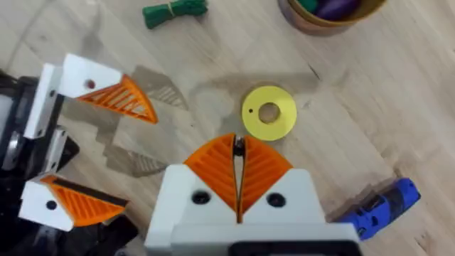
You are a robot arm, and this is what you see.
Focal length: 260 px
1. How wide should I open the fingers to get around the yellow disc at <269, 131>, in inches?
3.4 inches
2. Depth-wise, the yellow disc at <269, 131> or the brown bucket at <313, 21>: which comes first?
the brown bucket
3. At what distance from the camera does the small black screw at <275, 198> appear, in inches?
5.4 inches
